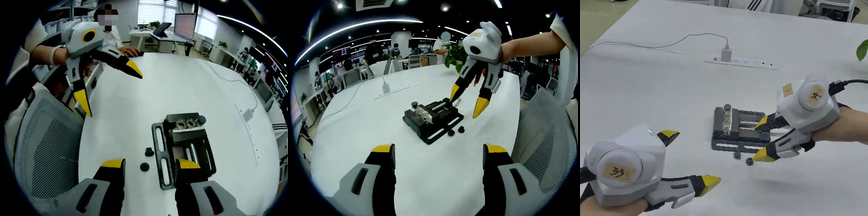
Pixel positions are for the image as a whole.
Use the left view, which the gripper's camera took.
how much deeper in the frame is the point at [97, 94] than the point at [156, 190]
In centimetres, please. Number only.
13.6

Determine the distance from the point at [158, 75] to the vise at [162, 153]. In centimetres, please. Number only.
28.6

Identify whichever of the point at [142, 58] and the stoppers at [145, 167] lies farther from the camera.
point at [142, 58]

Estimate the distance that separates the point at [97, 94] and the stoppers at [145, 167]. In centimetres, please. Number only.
25.8

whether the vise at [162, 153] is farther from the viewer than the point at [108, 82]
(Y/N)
N.

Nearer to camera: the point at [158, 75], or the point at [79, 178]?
point at [79, 178]

